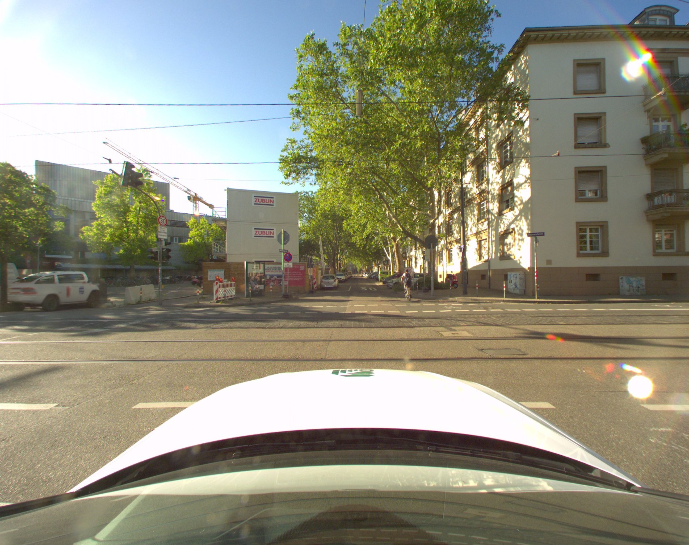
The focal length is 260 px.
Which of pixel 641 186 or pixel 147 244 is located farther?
pixel 147 244

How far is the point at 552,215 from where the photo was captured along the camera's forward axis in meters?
15.1

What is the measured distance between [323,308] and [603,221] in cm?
1689

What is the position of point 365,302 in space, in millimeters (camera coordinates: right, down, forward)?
(879, 1667, 13687)

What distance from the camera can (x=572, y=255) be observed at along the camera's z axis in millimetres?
15058

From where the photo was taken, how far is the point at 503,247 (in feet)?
60.1

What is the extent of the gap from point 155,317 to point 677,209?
26.3 metres

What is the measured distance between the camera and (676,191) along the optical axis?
13983 millimetres

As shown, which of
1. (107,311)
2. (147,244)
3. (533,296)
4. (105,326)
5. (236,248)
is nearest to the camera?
(105,326)

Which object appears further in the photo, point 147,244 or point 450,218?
point 147,244

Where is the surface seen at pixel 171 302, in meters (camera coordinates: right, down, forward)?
(-10.70, 1.89, 15.49)

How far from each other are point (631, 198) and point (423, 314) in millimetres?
15649

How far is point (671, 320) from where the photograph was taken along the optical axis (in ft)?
25.7

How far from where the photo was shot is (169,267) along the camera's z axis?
4849cm

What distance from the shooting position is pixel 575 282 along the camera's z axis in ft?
49.3

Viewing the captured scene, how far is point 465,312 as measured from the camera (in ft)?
32.6

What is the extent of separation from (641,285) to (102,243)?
162 feet

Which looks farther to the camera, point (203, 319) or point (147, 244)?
point (147, 244)

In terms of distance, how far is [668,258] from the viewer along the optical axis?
48.9 feet

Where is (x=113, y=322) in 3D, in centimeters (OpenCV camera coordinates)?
(-816, 178, 894)

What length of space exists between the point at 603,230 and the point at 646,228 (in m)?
2.32

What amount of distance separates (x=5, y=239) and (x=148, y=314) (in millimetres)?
19267

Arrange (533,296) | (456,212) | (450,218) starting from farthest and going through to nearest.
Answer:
(450,218) > (456,212) > (533,296)
